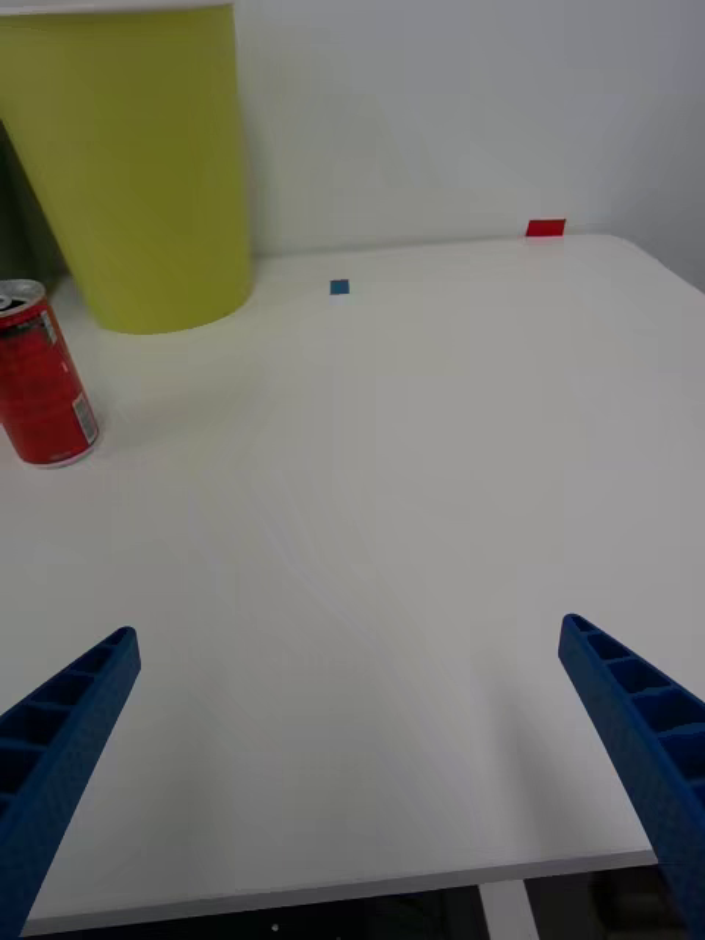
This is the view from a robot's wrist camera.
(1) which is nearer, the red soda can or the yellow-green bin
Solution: red soda can
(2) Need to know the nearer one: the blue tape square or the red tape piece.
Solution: blue tape square
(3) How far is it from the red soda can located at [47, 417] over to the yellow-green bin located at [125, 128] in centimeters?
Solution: 22.0
